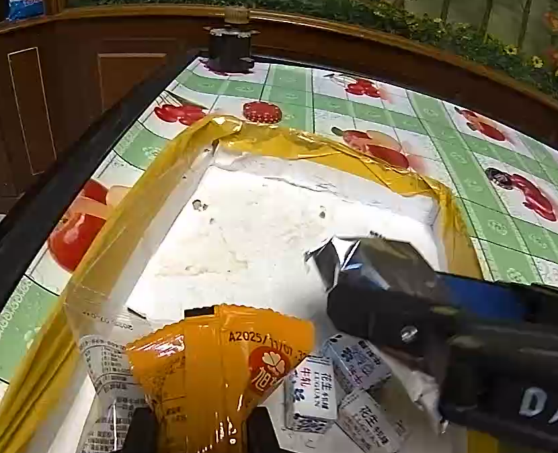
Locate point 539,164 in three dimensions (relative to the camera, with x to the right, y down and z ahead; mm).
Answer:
(388, -111, 524)

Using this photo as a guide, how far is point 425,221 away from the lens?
303 mm

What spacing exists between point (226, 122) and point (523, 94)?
4.364 feet

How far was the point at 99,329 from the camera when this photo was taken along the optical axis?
5.31 inches

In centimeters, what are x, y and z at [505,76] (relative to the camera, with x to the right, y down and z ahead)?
(77.8, -54.0, 119.4)

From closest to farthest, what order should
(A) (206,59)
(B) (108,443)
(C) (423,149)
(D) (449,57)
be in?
1. (B) (108,443)
2. (C) (423,149)
3. (A) (206,59)
4. (D) (449,57)

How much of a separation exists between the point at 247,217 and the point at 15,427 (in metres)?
0.193

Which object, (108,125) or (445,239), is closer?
(445,239)

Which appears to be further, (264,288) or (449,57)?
(449,57)

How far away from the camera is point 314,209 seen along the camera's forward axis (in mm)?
294

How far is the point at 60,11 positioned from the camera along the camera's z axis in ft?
3.529

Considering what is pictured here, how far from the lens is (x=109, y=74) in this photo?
1210 mm

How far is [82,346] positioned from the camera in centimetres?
13.2

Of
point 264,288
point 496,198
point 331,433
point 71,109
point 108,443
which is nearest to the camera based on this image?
point 108,443

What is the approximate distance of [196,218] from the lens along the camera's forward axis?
0.866ft

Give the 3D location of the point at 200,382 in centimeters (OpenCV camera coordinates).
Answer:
(-2.0, 4.1, 10.1)

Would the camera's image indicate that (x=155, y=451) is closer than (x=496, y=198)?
Yes

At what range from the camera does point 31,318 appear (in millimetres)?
174

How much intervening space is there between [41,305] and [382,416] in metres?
0.172

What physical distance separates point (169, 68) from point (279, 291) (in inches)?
15.68

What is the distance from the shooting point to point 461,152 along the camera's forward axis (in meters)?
0.463

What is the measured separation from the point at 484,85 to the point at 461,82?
3.34 inches
